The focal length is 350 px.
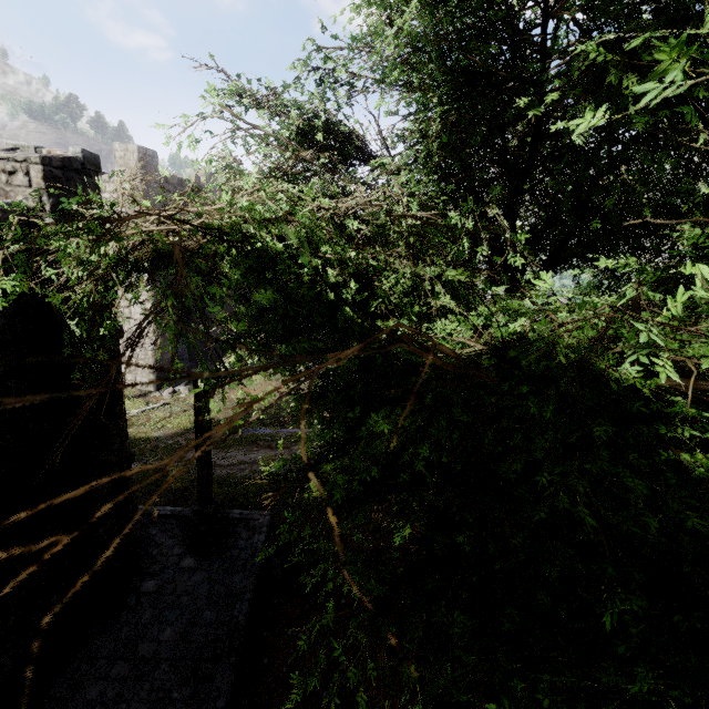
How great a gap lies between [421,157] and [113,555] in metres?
9.94

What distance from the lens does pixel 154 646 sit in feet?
23.7

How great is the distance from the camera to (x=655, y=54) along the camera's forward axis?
1.28 metres

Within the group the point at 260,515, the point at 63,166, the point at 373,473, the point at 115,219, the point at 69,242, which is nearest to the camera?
the point at 373,473

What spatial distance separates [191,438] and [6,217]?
1225 cm

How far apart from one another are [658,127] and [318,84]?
442 cm

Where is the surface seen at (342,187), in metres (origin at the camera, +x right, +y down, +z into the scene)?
(-0.19, -2.77, 5.90)

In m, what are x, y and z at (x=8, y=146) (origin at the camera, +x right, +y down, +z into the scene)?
(-5.81, -3.49, 5.95)

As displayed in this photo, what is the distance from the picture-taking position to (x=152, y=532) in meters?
9.84

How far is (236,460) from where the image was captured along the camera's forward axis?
1433 cm

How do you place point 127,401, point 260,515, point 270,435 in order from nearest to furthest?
point 260,515
point 270,435
point 127,401

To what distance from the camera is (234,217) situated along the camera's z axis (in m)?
2.45

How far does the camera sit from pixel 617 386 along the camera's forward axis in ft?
4.93

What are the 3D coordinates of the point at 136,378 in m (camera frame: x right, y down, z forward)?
(-12.52, 1.37, 20.39)

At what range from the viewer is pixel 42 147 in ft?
20.2

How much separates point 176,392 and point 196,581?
1314 centimetres

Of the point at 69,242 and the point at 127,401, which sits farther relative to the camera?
the point at 127,401

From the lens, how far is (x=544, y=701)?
2080 mm

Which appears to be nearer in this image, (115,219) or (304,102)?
(115,219)

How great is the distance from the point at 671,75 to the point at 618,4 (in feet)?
6.08

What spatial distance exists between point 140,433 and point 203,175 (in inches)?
593

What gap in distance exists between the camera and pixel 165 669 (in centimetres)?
686
